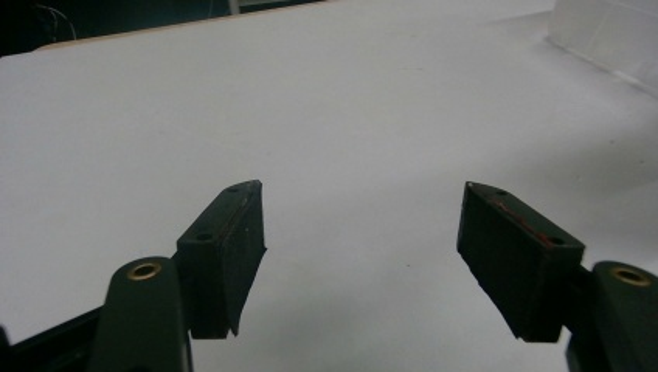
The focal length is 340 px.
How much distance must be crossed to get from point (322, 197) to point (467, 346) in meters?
0.10

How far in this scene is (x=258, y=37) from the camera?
0.34m

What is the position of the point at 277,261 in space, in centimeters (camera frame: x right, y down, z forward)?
(-2.6, 3.8, 17.1)

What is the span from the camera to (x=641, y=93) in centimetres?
27.9

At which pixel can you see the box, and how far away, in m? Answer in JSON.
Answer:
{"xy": [613, 36], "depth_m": 0.286}

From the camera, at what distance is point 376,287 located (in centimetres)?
16.2

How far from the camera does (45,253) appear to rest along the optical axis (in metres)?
0.17

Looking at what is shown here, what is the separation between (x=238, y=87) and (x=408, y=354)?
23.3 centimetres

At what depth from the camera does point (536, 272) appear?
0.07 meters

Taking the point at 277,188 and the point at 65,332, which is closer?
the point at 65,332

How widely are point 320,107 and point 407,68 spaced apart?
98 mm

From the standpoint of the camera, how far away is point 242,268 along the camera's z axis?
89 mm

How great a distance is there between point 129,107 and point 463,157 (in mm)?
251

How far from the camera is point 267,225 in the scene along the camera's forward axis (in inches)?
7.31

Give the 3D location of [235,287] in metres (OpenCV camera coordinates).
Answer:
(-0.024, 0.025, 0.084)

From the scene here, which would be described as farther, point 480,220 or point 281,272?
point 281,272

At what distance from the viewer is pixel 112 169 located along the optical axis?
214mm

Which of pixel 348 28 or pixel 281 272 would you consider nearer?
pixel 281 272
